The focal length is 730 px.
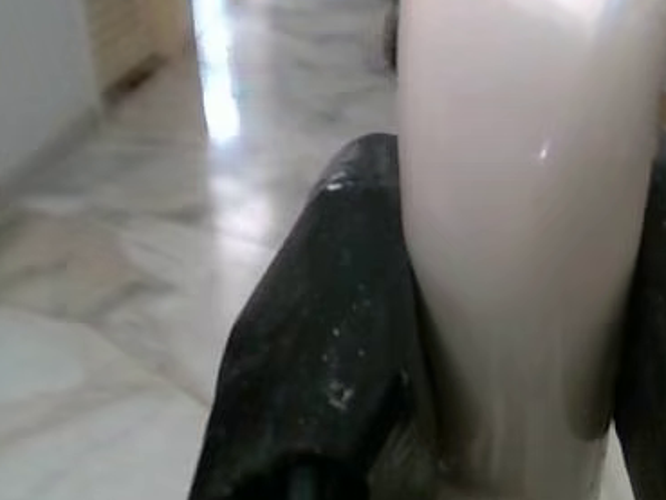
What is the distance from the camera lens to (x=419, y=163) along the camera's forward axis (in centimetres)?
5.8

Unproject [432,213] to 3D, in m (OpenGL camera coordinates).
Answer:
(0.008, 0.003, -0.059)

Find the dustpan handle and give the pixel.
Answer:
(540, 105)

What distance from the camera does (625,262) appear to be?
5.8cm

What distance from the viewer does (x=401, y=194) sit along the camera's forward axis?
0.062 meters

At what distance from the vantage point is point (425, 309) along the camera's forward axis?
0.063 m

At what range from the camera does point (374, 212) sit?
0.063 m

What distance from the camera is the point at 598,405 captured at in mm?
69

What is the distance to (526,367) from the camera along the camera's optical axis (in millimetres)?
64

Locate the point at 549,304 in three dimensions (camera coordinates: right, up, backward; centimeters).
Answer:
(1.8, -0.4, -5.9)

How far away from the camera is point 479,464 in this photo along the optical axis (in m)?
0.072
